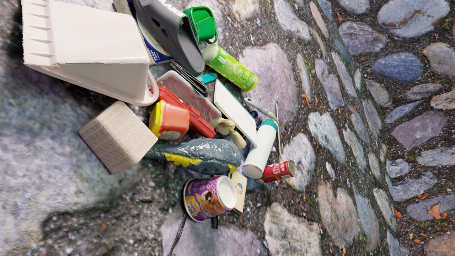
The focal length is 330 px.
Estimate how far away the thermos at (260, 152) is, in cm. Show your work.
Edges: (271, 119), (250, 177)
True span parallel to the image plane ≈ 20.8 cm
Span in pixels = sqrt((271 - 250)^2 + (177 - 119)^2) = 62 px
Depth = focal length * true span / span in pixels = 330 * 20.8 / 62 = 110.7 cm
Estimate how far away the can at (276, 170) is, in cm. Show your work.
Edges: (255, 180), (296, 170)
True span parallel to the image plane ≈ 13.6 cm
Span in pixels = sqrt((296 - 255)^2 + (180 - 170)^2) = 42 px
Depth = focal length * true span / span in pixels = 330 * 13.6 / 42 = 106.9 cm
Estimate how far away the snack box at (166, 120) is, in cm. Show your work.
Edges: (148, 120), (189, 120)
True span parallel to the image plane ≈ 9.3 cm
Span in pixels = 189 - 148 = 41 px
Depth = focal length * true span / span in pixels = 330 * 9.3 / 41 = 74.9 cm
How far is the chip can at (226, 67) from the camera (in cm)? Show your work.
Edges: (205, 48), (254, 88)
True span parallel to the image plane ≈ 20.8 cm
Span in pixels = sqrt((254 - 205)^2 + (88 - 48)^2) = 63 px
Depth = focal length * true span / span in pixels = 330 * 20.8 / 63 = 109.0 cm
